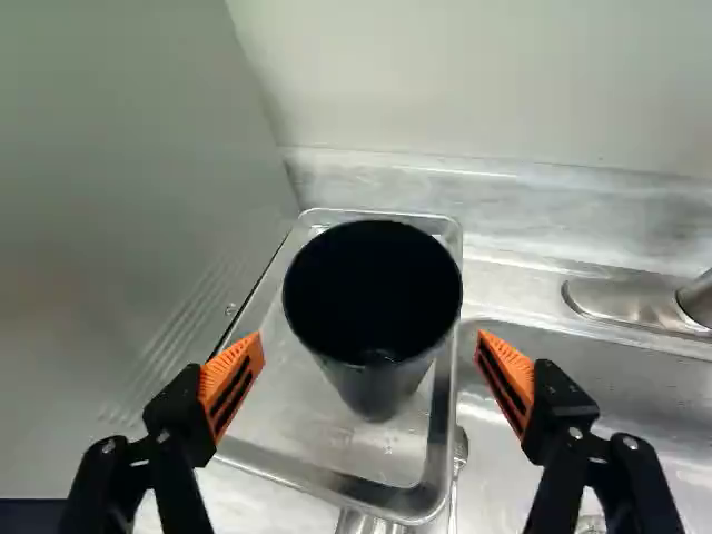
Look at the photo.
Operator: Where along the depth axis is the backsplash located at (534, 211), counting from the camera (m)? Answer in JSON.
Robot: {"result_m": 0.328}
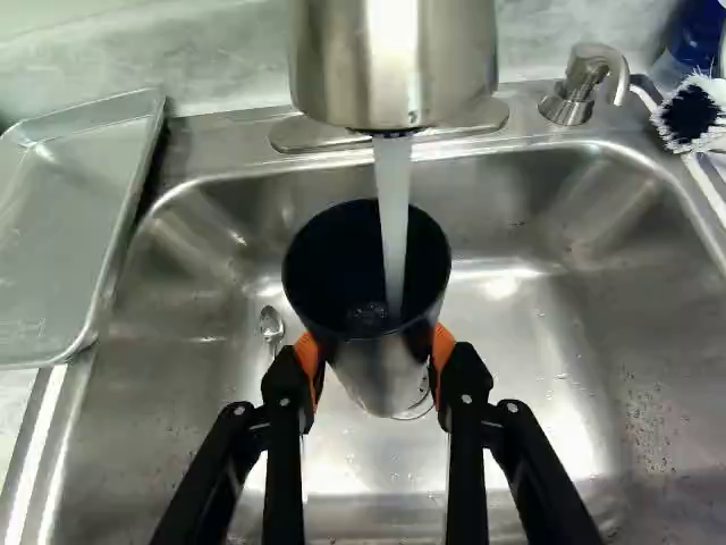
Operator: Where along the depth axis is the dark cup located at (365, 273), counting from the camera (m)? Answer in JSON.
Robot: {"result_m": 0.152}
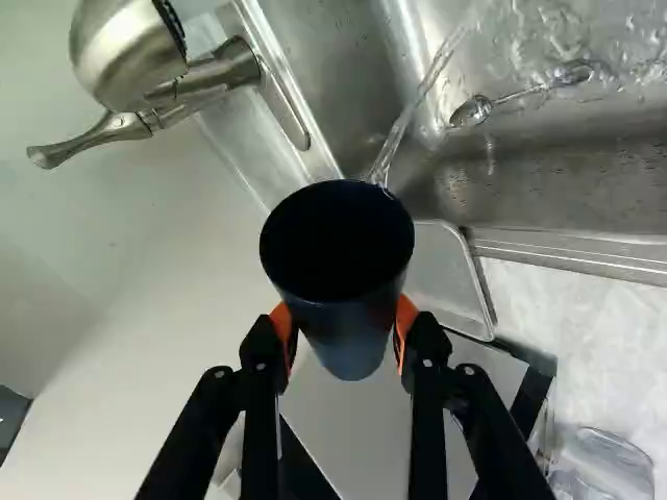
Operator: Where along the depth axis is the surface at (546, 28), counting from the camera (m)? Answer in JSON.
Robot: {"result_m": 0.285}
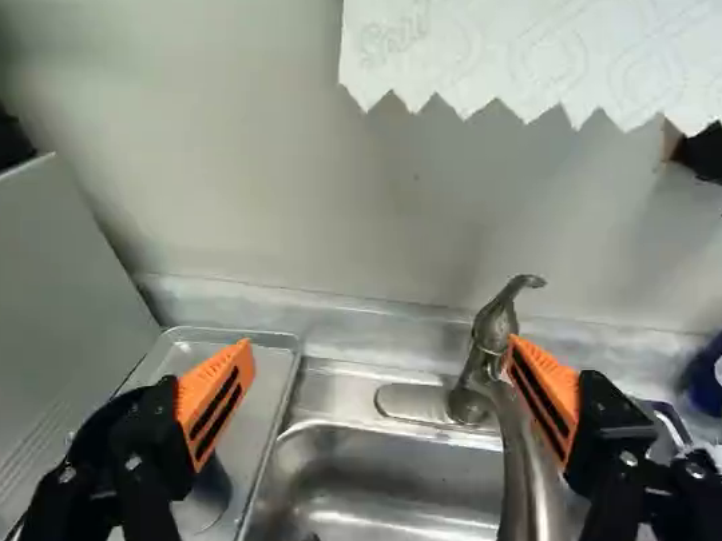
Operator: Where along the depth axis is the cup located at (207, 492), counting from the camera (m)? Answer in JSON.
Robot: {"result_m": 0.322}
